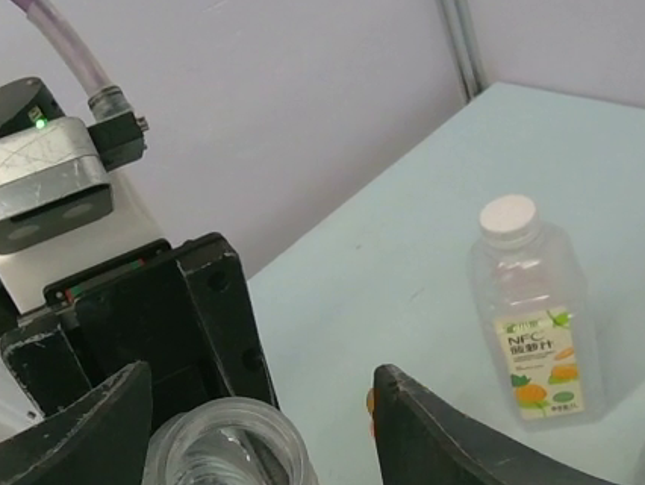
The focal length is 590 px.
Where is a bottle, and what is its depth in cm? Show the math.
Position in the image: (529, 287)
Endpoints: (480, 319), (584, 301)
Size in pixels = √((584 - 480)² + (319 - 301)²) = 106 px
Real size ≈ 7.4 cm
Depth = focal length × real size / size in pixels = 590 × 7.4 / 106 = 41.2 cm
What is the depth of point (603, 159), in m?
0.72
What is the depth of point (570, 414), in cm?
51.3
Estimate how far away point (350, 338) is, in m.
0.72
